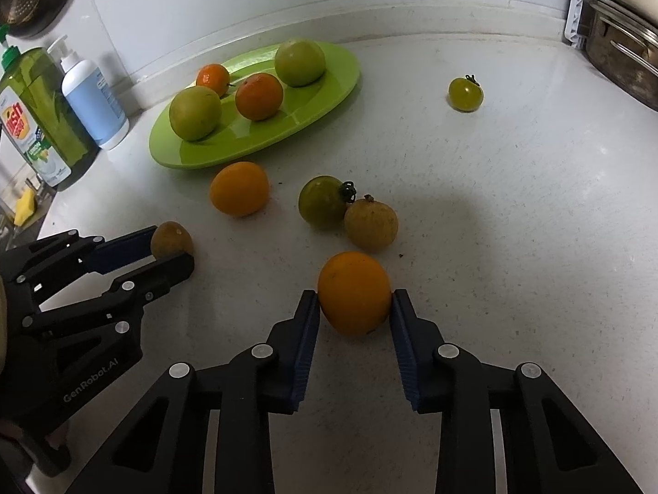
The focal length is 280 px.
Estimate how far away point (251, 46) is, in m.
0.297
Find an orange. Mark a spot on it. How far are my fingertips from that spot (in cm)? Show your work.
Where the fingertips would meet: pixel (356, 299), depth ~ 12.9 cm
Orange: pixel (354, 287), depth ~ 10.7 cm
Forward = object depth - fingertip depth = 10.7 - 12.9 = -2.2 cm
Right of the fingertips ~ -0.1 cm
Down from the fingertips ~ -1.1 cm
Straight-line distance = sqrt(forward**2 + right**2 + down**2) = sqrt((-2.2)**2 + (-0.1)**2 + (-1.1)**2) = 2.5 cm
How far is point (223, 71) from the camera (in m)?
0.242
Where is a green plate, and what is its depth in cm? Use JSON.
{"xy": [315, 105], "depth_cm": 20.2}
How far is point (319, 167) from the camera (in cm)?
18.6
